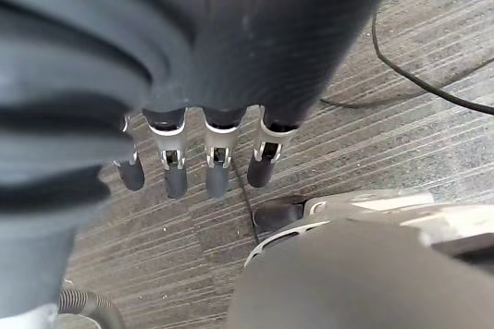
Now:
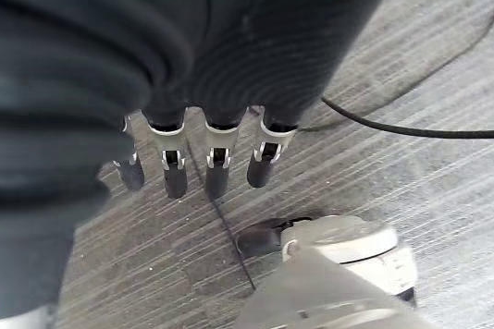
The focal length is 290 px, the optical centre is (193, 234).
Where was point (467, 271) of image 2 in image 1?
hidden
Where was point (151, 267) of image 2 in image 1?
[165, 228]
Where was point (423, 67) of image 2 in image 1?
[480, 54]
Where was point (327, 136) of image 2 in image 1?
[367, 115]
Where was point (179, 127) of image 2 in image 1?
on the gripper
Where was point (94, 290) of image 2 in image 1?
[108, 243]
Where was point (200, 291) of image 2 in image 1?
[210, 258]
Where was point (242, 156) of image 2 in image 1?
hidden
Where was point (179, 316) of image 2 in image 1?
[186, 279]
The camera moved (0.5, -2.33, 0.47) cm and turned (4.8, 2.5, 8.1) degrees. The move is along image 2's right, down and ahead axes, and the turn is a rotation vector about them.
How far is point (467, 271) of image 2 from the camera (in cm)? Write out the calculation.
Same point in image 1: hidden, so can't triangulate
Estimated depth ~ 52.5 cm
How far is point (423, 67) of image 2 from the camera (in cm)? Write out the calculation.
Same point in image 1: (480, 54)
Lens distortion: too large to triangulate
Estimated depth ~ 49.3 cm
